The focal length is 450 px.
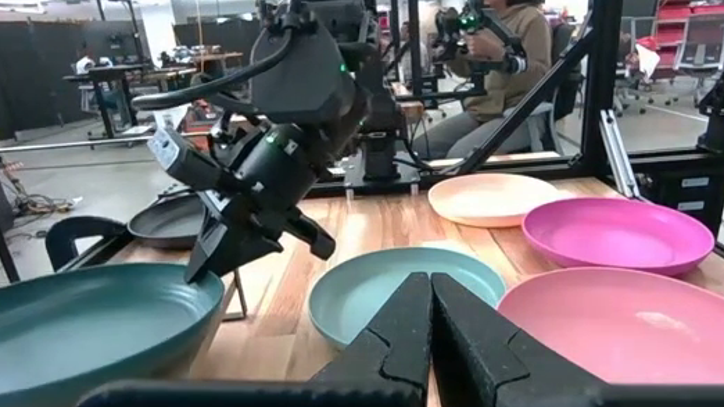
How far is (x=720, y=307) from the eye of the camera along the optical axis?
0.34m

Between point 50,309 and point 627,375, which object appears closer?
point 627,375

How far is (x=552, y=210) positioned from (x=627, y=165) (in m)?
0.18

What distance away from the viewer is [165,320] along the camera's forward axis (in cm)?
39.2

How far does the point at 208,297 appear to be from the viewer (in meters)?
0.39

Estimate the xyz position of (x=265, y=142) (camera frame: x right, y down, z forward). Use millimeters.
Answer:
(-78, -50, 375)

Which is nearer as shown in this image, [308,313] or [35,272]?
[308,313]

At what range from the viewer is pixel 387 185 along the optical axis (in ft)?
2.49

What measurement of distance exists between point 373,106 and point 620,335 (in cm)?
47.3

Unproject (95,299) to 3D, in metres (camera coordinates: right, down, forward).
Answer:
(-0.233, 0.084, 0.405)

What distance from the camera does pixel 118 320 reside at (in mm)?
392

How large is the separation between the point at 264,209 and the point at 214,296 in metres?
0.08

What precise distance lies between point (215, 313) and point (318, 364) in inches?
3.78

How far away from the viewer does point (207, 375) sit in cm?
37.8

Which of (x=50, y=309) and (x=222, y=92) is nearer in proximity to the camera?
(x=222, y=92)

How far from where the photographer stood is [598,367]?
33.2 centimetres

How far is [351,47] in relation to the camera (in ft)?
1.15
